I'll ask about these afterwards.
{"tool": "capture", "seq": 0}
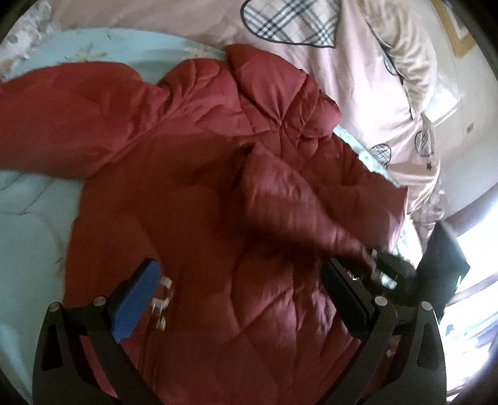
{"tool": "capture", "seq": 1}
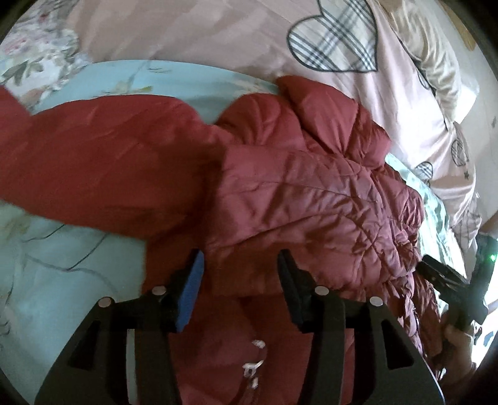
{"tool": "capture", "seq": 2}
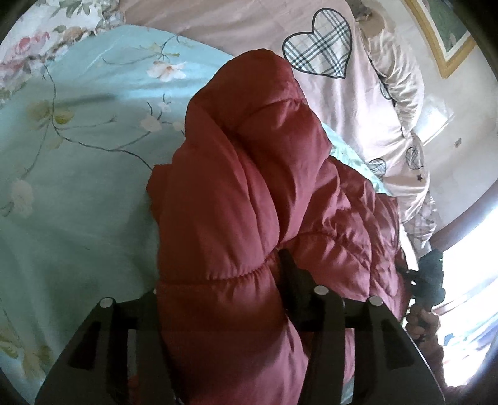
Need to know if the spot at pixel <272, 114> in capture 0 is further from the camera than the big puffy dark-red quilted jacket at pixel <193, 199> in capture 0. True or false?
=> true
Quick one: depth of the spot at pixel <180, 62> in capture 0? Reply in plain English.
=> About 22.9cm from the camera.
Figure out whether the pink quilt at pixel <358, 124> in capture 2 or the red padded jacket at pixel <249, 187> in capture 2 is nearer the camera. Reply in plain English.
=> It looks like the red padded jacket is nearer.
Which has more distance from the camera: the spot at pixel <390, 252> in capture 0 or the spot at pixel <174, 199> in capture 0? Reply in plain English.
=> The spot at pixel <390, 252> in capture 0, I'd say.
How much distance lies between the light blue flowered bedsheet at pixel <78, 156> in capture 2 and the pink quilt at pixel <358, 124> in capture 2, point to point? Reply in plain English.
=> 68.1cm
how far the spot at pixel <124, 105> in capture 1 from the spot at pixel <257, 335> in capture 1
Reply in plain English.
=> Looks like 26.3cm.
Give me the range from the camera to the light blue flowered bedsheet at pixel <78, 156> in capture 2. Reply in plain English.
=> It's roughly 13.2cm from the lens.
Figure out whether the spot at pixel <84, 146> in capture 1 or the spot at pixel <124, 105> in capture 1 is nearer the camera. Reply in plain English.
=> The nearer one is the spot at pixel <84, 146> in capture 1.
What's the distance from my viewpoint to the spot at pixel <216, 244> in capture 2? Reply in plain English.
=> Roughly 7.9cm from the viewpoint.
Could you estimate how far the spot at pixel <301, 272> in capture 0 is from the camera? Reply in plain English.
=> Roughly 21.3cm from the viewpoint.
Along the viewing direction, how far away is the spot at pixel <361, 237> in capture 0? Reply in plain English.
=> Its depth is about 20.5cm.
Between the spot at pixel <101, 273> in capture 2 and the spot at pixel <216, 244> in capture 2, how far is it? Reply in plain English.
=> 10.4cm
